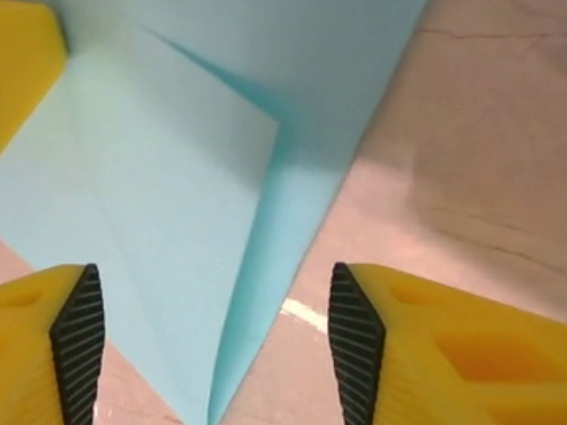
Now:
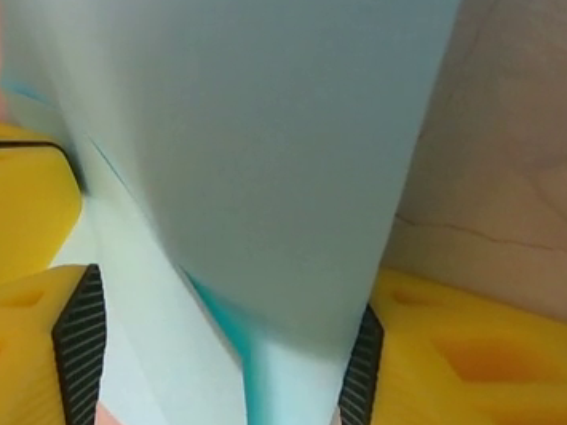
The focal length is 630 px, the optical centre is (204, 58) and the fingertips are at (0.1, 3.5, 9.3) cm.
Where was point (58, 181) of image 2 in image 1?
[48, 34]
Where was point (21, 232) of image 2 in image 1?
[12, 71]
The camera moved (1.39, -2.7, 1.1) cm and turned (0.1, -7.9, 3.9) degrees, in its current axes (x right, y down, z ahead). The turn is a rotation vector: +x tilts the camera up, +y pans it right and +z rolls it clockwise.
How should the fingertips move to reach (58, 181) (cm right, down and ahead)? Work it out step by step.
Match in image 1: (48, 34)
Lens distortion: small
Without the rotation = (48, 34) rotated by (-0.1, 7.9, -3.9) degrees = (136, 43)
Disparity in y = 43 - 181 = -138 px
Pixels from centre = 43 - 58 = -15 px
Depth = (focal length · move down - pixels from centre · move ahead) / disparity = (630 · (-2.7) - (-15) · 1.1) / (-138) = (-1701 - (-16.5)) / (-138) = -1684.5 / (-138) = 12.2 cm
Right of the camera = (x - centre x) · depth / focal length = (58 - 204) · 12.2 / 630 = -2.8 cm
Down from the camera = (y - centre y) · depth / focal length = (181 - 58) · 12.2 / 630 = 2.4 cm
From the fingertips = (right, down, depth) - fingertips = (-2.8, 2.4, 12.2) - (0.1, 3.5, 9.3) = (-2.9, -1.1, 2.9) cm
Between the fingers? no
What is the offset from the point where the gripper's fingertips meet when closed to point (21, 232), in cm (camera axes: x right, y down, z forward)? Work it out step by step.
Match in image 1: (12, 71)
Lens distortion: small
Without the rotation = (12, 71) rotated by (-0.1, 7.9, -3.9) degrees = (105, 81)
Disparity in y = 81 - 232 = -151 px
Pixels from centre = 81 - 58 = 23 px
Depth = (focal length · move down - pixels from centre · move ahead) / disparity = (630 · (-2.7) - 23 · 1.1) / (-151) = (-1701 - 25.3) / (-151) = -1726.3 / (-151) = 11.4 cm
Right of the camera = (x - centre x) · depth / focal length = (21 - 204) · 11.4 / 630 = -3.3 cm
Down from the camera = (y - centre y) · depth / focal length = (232 - 58) · 11.4 / 630 = 3.1 cm
From the fingertips = (right, down, depth) - fingertips = (-3.3, 3.1, 11.4) - (0.1, 3.5, 9.3) = (-3.4, -0.4, 2.1) cm
Between the fingers? no
